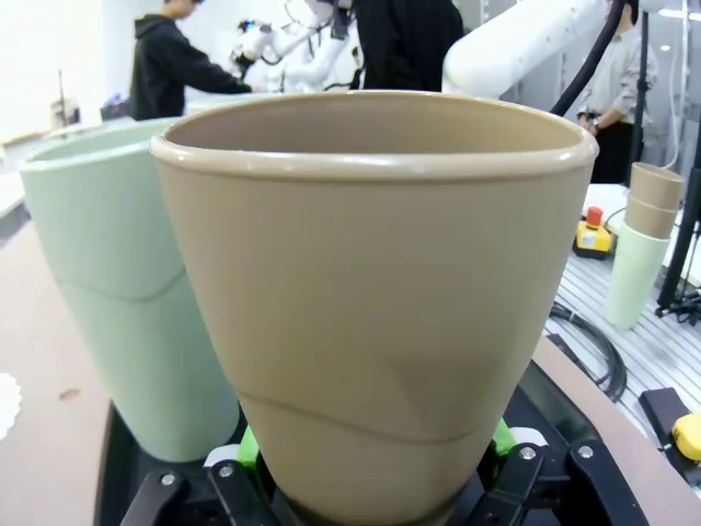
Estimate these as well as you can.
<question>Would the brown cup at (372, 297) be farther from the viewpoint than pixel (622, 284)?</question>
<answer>No</answer>
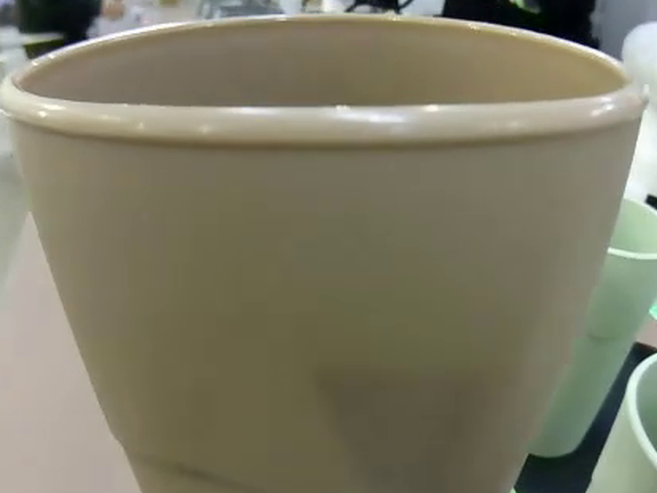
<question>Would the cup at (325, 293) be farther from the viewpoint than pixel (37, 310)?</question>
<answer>No</answer>
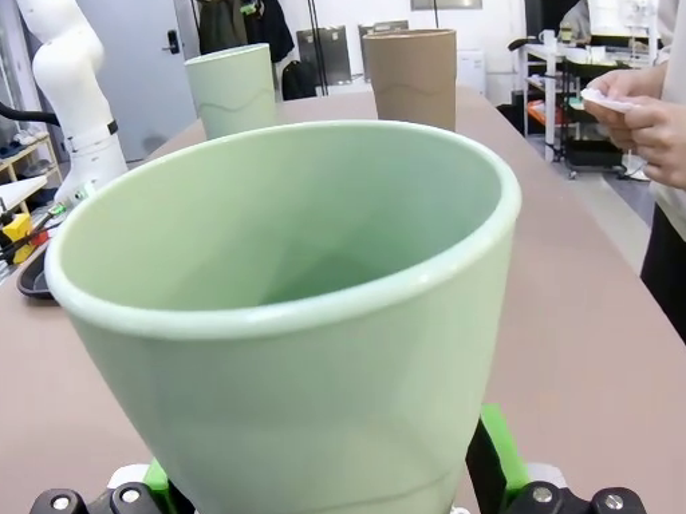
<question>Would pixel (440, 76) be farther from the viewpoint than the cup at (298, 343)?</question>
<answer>Yes</answer>
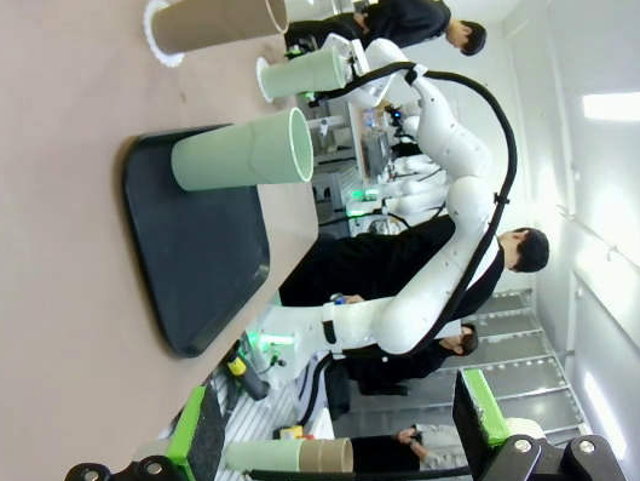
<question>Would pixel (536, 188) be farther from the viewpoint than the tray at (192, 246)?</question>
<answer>Yes</answer>
